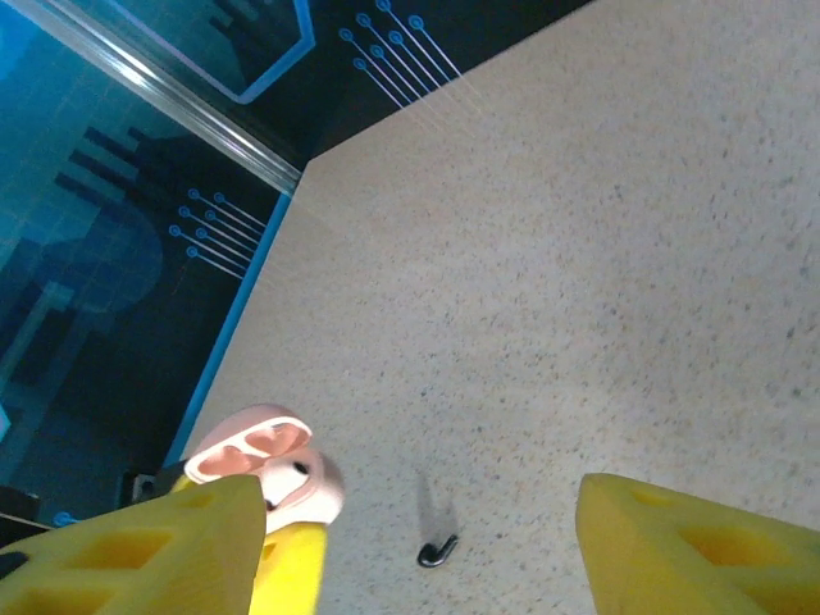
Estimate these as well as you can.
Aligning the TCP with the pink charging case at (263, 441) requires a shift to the left.
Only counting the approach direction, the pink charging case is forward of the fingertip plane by 7 cm.
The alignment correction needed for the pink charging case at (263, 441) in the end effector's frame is 5 cm left and 5 cm down.
